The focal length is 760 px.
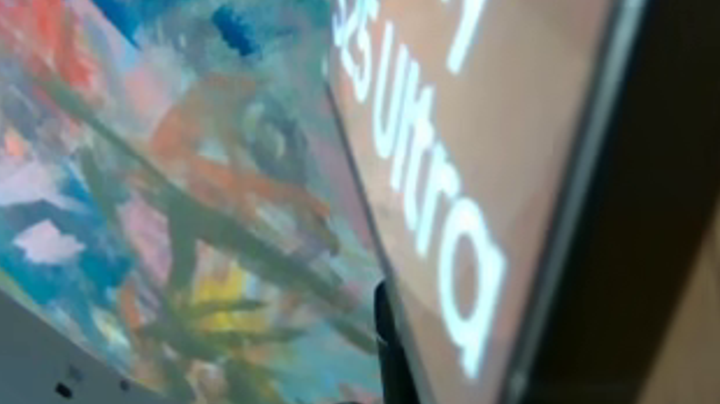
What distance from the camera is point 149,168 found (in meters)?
1.138

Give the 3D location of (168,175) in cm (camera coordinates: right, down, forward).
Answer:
(-28.3, -4.0, 113.4)

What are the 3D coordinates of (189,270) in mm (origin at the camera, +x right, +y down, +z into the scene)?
(-283, 114, 1274)

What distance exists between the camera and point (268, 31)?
0.913m

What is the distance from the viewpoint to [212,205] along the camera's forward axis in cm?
114.9

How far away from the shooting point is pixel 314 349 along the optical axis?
1315 mm

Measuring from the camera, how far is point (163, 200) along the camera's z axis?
117.8cm

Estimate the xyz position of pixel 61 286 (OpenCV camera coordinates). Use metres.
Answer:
(-0.551, 0.157, 1.423)

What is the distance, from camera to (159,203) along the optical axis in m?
1.182

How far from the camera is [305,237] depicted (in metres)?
1.133

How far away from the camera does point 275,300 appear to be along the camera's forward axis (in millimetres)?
1261

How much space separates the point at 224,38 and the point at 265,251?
14.74 inches

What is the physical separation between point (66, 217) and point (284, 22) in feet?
1.977

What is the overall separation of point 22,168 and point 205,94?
1.342ft

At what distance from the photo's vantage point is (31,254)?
138.3 cm

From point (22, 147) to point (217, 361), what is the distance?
520 mm

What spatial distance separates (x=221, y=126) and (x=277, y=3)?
22.2 centimetres
